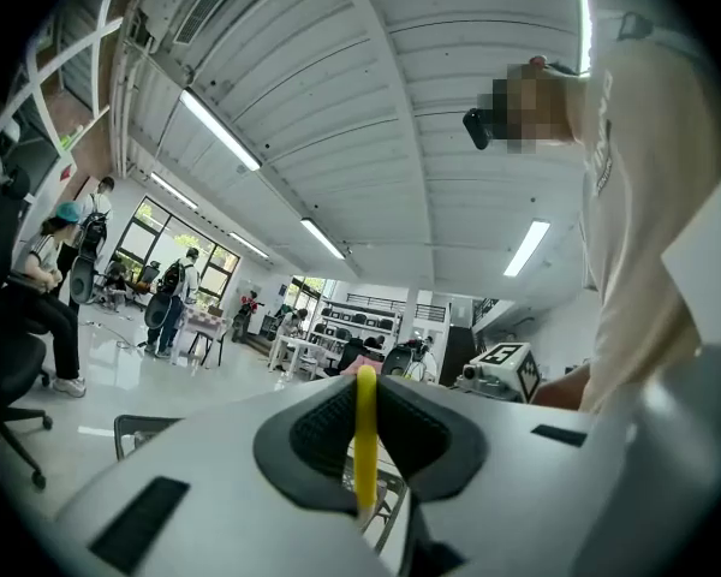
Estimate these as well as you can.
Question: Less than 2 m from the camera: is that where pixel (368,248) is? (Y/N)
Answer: N

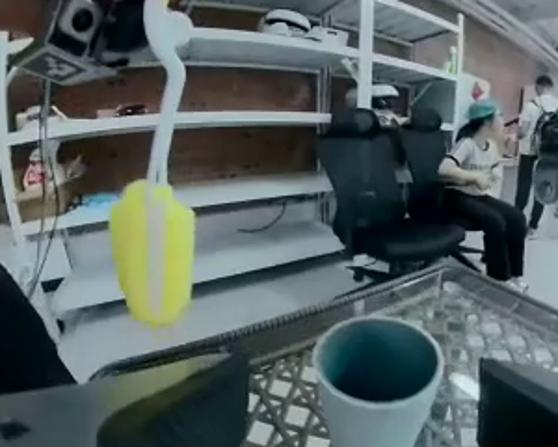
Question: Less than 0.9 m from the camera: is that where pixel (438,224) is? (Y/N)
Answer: N

